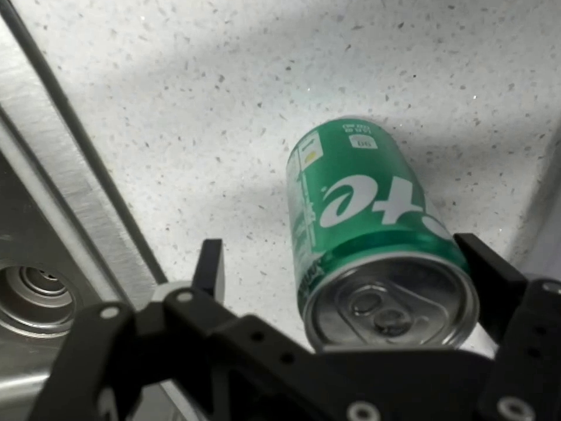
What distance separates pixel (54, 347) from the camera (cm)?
48.5 centimetres
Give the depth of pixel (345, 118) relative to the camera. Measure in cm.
20.1 centimetres
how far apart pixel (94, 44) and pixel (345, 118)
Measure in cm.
11.9 centimetres
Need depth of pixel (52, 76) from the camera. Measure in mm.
192 millimetres
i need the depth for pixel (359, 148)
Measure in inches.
6.9 inches
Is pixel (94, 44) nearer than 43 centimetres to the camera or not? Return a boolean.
true
